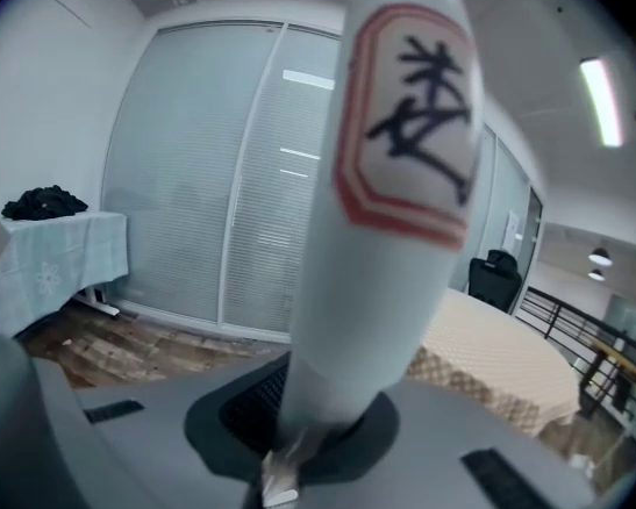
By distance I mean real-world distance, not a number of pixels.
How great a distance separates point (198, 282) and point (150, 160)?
2.893 feet

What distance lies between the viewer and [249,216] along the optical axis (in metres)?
0.993

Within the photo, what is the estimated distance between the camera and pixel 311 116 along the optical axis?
0.926m

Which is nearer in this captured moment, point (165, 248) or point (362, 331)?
point (362, 331)

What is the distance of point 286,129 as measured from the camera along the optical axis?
918mm

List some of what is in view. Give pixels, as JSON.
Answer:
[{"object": "white broom handle", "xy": [386, 198]}]

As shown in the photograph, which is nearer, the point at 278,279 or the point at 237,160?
the point at 237,160

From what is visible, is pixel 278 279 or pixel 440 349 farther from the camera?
pixel 278 279

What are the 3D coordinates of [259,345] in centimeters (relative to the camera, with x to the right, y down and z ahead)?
(-41.2, 65.9, 112.8)

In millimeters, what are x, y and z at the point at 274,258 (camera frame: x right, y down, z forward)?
(-270, 25, 1083)

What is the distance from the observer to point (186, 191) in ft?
2.876

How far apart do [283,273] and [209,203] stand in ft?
2.081

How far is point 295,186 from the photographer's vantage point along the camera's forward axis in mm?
1008

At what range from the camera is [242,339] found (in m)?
1.124

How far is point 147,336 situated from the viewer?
2.568ft

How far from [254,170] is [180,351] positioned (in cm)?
121.2

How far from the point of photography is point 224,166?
899 millimetres

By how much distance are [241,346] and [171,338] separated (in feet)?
1.618
